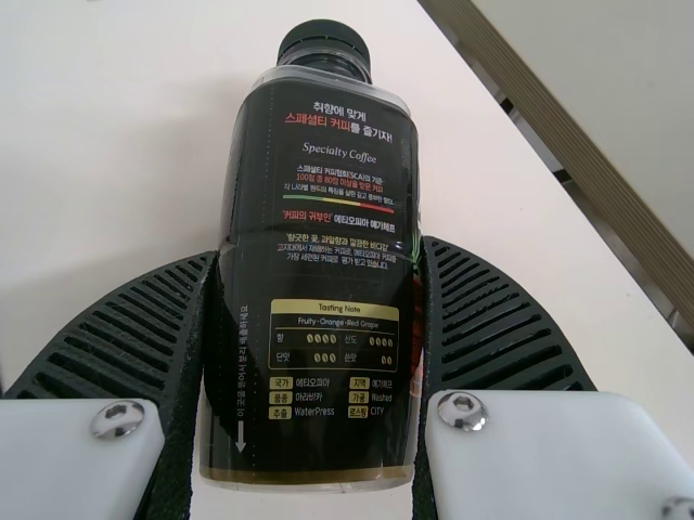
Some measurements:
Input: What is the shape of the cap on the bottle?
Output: Round, like a short cylinder
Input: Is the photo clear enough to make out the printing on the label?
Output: Yes, the image is sharp enough to make out most of the label's printing.
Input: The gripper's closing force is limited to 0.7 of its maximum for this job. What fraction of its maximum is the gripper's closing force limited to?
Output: 0.7 of its maximum
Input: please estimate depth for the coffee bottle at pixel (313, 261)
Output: about 3.9 in
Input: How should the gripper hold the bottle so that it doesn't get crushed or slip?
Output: Grip it evenly on both sides of its body with gentle, steady pressure.
